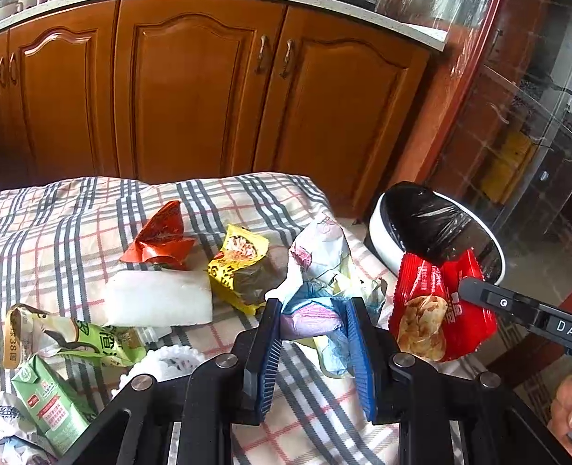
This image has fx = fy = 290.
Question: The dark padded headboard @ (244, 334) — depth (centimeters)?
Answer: I can't find the dark padded headboard in this picture.

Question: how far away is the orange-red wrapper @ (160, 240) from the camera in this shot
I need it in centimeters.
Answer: It's 23.0 cm away.

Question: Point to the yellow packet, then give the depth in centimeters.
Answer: (239, 266), 22.0 cm

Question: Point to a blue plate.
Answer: I can't answer that: there isn't a blue plate in the photo.

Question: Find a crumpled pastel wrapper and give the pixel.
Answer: (320, 264)

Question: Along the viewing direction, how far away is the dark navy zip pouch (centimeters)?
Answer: I can't see the dark navy zip pouch here.

